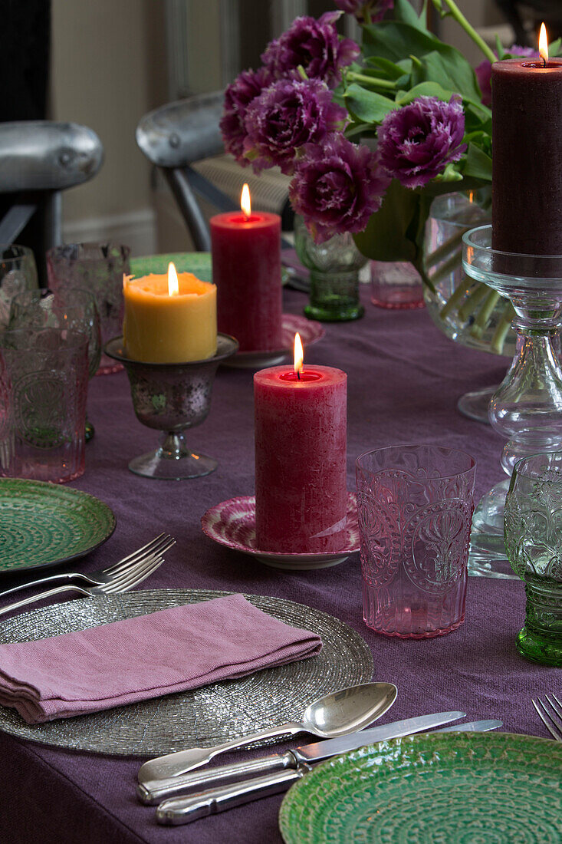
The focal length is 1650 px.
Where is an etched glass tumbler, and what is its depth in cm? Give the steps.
Position in the image: (415, 538)
Edge pixels: (412, 637), (417, 445)
Span in pixels = sqrt((417 - 412)^2 + (637 - 445)^2) = 192 px
Actual span ≈ 12.7 cm
Distance = focal length * actual span / span in pixels = 1650 * 12.7 / 192 = 109.1 cm
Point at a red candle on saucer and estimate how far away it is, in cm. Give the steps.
Position in the image: (300, 457)
Edge pixels: (298, 336), (300, 552)
Span in pixels = sqrt((300 - 298)^2 + (552 - 336)^2) = 216 px
Actual span ≈ 15.8 cm
Distance = focal length * actual span / span in pixels = 1650 * 15.8 / 216 = 120.7 cm
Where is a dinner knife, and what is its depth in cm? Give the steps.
Position in the image: (254, 788)
Edge pixels: (156, 816), (501, 723)
Span in pixels = sqrt((501 - 156)^2 + (816 - 723)^2) = 357 px
Actual span ≈ 20.0 cm
Distance = focal length * actual span / span in pixels = 1650 * 20.0 / 357 = 92.4 cm
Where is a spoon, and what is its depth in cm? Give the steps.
Position in the image: (313, 720)
Edge pixels: (139, 776), (396, 693)
Span in pixels = sqrt((396 - 139)^2 + (776 - 693)^2) = 270 px
Actual span ≈ 16.3 cm
Distance = focal length * actual span / span in pixels = 1650 * 16.3 / 270 = 99.6 cm
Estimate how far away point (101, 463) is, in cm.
147.7
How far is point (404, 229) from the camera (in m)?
1.536
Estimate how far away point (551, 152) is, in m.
1.135
